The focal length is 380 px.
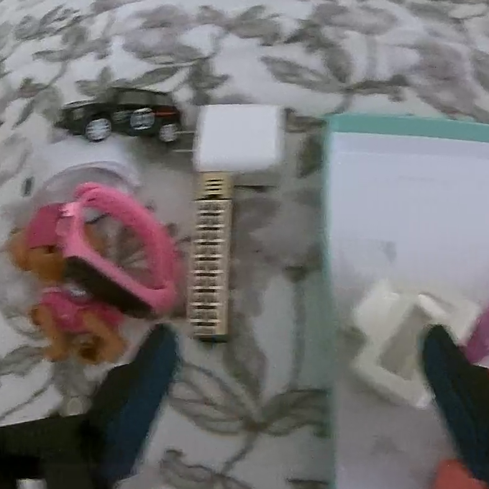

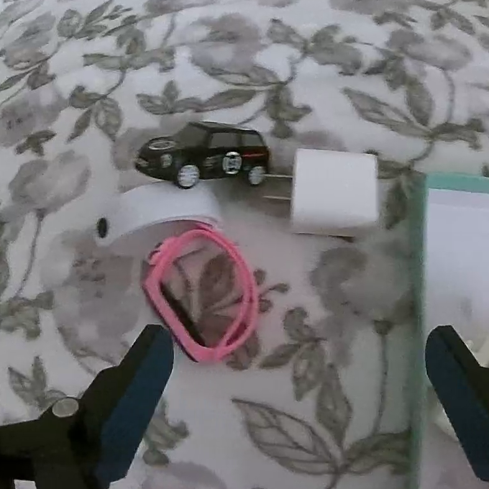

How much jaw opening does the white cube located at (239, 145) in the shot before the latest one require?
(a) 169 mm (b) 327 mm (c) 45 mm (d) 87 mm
c
